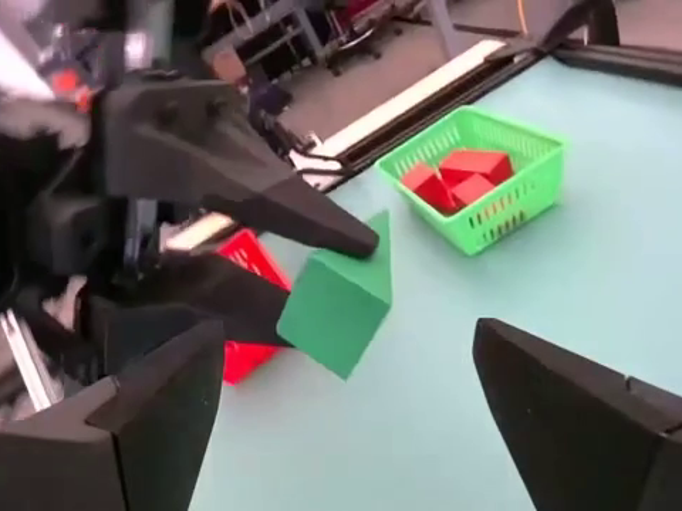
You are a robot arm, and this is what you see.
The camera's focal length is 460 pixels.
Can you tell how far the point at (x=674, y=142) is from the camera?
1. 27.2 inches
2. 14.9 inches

2.

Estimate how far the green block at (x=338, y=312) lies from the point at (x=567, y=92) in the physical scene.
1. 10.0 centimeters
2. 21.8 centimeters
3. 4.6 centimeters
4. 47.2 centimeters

4.

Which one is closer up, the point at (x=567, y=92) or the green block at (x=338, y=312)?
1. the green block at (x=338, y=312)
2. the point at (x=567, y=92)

1.

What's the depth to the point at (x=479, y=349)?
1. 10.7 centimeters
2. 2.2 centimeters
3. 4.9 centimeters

1.

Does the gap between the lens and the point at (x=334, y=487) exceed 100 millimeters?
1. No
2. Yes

2.

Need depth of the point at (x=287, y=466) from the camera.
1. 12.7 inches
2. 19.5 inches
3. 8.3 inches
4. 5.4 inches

1.

